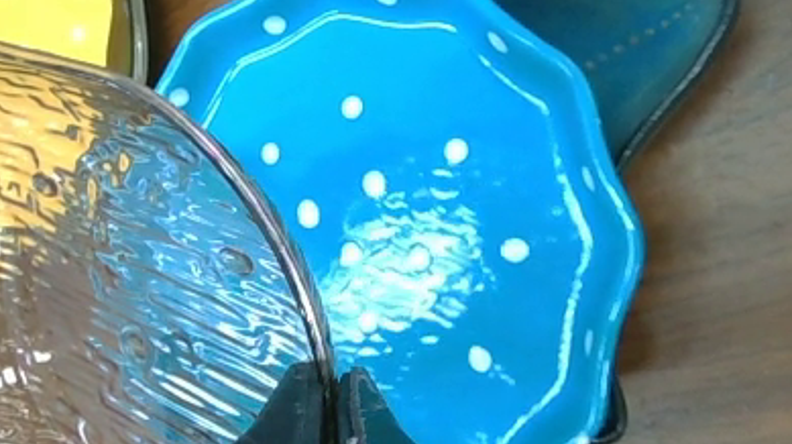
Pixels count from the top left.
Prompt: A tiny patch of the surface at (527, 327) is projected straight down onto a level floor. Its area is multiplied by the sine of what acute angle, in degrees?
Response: 84°

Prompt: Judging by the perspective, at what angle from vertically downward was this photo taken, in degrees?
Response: 28°

